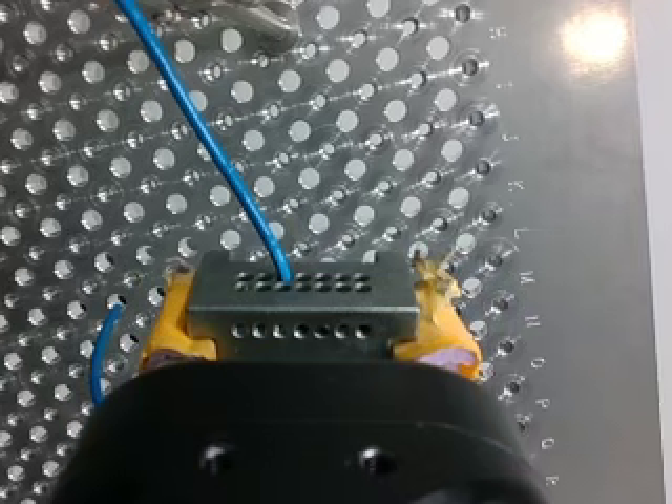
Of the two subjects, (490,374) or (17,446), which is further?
(17,446)

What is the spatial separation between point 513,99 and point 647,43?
0.06 m

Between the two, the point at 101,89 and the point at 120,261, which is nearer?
the point at 101,89

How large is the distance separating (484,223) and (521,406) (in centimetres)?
8.8

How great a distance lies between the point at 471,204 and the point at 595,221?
5.1 cm

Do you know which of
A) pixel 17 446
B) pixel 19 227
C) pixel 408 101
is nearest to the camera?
pixel 408 101

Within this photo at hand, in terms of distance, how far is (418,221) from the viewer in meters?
0.27

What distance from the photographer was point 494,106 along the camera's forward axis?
0.850ft

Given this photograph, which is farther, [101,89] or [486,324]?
[486,324]

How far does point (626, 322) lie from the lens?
0.28 meters

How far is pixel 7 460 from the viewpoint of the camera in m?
0.32

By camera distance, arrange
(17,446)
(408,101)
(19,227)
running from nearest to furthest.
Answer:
(408,101)
(19,227)
(17,446)

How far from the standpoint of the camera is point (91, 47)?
0.26m

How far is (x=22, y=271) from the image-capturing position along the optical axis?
0.29 meters

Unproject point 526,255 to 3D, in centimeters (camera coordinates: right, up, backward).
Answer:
(8.1, -0.1, -27.5)

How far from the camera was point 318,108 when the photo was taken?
0.26 m

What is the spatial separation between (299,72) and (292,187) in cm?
4.8

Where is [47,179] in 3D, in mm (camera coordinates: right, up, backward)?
(-129, 32, -276)

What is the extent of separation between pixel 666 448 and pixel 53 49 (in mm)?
327

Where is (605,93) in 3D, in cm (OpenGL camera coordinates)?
(10.6, 6.2, -25.6)

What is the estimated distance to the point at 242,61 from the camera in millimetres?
259

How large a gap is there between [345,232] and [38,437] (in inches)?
7.50

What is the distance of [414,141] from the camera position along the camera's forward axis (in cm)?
26.4
